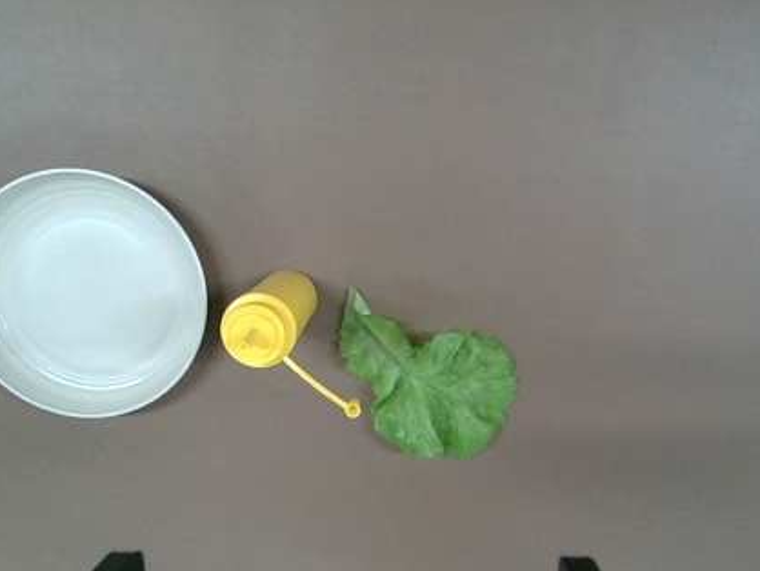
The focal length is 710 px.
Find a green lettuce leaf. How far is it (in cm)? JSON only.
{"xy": [446, 388], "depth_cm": 57.4}
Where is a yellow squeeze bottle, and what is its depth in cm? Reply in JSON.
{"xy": [264, 322], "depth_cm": 42.4}
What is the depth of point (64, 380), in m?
0.574
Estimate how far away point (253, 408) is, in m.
0.591
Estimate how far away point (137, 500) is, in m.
0.606
